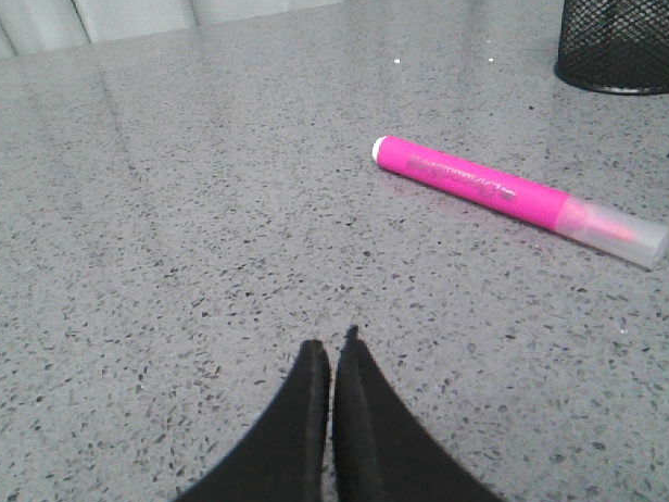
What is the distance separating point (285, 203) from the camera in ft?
0.82

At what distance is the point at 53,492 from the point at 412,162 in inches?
7.13

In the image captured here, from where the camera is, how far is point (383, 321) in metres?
0.18

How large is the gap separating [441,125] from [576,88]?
8.4 cm

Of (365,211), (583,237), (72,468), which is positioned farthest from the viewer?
(365,211)

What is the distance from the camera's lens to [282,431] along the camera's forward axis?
76 mm

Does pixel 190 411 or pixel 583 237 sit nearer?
pixel 190 411

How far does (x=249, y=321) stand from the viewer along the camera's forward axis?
18.9 centimetres

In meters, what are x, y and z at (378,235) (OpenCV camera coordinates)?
(0.018, -0.007, 0.220)

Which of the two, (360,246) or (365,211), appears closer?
(360,246)

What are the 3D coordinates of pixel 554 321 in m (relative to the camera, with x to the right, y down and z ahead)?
(0.070, 0.022, 0.171)

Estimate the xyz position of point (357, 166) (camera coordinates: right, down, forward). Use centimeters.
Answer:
(1.2, -4.3, 26.9)

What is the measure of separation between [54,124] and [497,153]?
0.994 ft

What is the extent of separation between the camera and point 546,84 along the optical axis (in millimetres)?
316

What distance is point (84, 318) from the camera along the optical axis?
0.664ft

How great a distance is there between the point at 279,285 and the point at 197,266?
1.56 inches

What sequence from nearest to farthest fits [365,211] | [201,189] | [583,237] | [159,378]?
[159,378]
[583,237]
[365,211]
[201,189]

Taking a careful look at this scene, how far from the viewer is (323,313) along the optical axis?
187 mm

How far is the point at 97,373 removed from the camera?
17.9 cm

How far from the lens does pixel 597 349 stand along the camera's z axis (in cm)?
16.0

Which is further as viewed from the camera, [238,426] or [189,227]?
[189,227]

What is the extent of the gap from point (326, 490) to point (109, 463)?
6.1 cm

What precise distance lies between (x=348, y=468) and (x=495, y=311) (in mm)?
103
